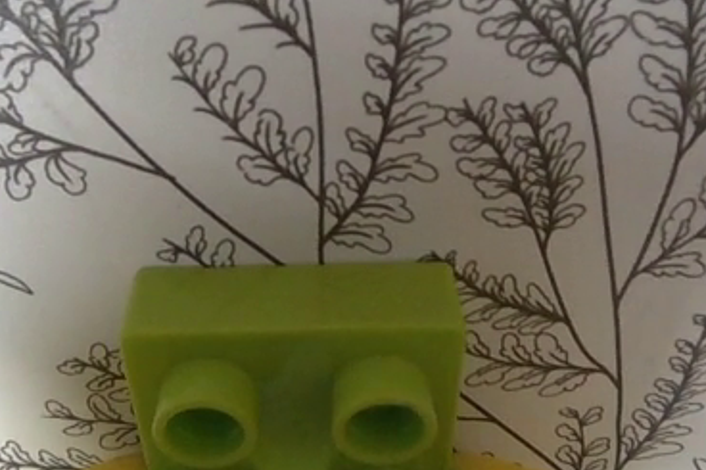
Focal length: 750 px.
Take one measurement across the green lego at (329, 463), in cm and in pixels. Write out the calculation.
Real size ≈ 3.1 cm
Opposite edges: (148, 463), (449, 463)
Apparent size = 449 − 148 = 301 px
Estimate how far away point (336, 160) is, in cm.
6.8
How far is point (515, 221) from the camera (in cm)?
7.1
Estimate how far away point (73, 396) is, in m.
0.085
